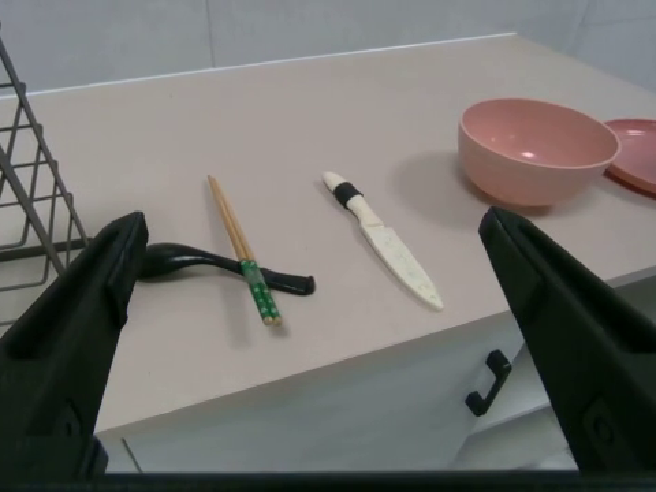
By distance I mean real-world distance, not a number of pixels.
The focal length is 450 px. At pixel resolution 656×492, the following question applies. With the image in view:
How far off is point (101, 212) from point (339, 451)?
356mm

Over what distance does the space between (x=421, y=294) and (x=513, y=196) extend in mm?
161

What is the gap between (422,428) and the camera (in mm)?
530

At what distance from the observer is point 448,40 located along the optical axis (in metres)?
0.915

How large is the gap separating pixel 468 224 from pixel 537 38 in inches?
29.88

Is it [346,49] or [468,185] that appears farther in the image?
[346,49]

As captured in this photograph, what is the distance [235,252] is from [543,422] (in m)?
0.879

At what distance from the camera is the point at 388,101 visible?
2.239 ft

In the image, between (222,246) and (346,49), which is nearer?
(222,246)

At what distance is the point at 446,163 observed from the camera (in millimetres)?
554

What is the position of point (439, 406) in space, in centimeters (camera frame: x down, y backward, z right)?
(17.7, -50.6, 12.1)

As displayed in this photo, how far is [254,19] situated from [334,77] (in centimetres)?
15.9

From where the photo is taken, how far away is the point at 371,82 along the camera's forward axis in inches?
29.19

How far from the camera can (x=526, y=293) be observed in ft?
0.361

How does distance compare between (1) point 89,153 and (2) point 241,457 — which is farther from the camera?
(1) point 89,153

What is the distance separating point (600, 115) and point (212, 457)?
68.8cm

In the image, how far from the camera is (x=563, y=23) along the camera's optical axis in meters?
1.014

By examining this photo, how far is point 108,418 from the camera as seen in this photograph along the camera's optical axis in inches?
11.17

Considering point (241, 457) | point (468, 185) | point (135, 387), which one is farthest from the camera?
point (468, 185)

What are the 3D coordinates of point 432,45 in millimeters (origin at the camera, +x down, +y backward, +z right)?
(-387, -892, 198)

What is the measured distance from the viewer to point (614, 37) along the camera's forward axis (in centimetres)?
110.4

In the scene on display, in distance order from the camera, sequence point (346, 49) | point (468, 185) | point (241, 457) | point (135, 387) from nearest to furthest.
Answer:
point (135, 387) < point (241, 457) < point (468, 185) < point (346, 49)

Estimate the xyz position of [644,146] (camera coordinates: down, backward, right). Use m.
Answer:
(-0.125, -0.608, 0.398)
